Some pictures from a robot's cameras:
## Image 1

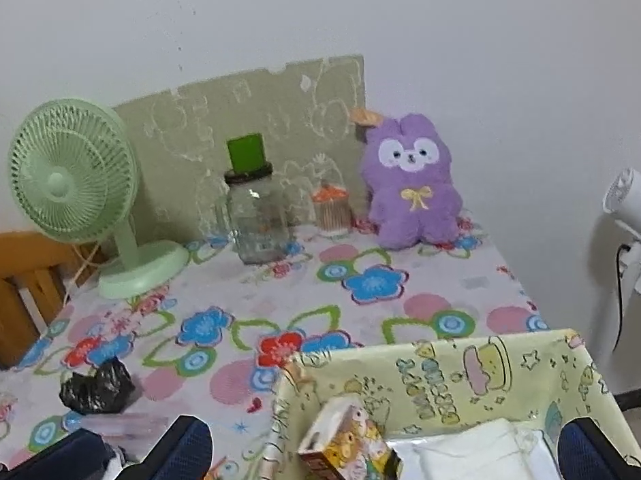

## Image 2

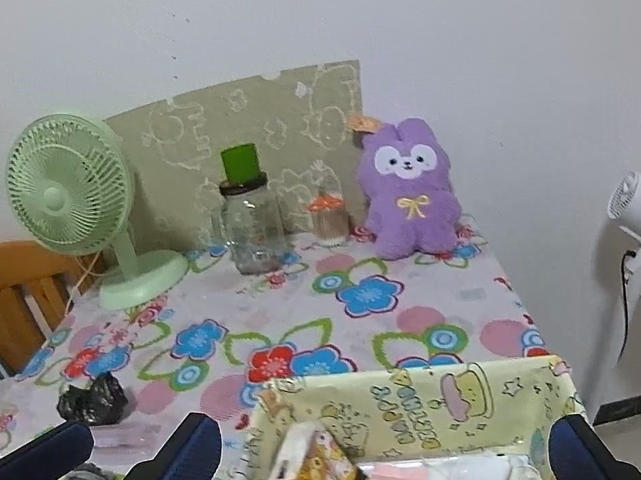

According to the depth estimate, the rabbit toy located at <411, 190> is 57.6cm from the camera.
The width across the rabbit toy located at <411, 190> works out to 12.8cm.
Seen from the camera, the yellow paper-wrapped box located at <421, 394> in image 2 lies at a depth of 26.5cm.
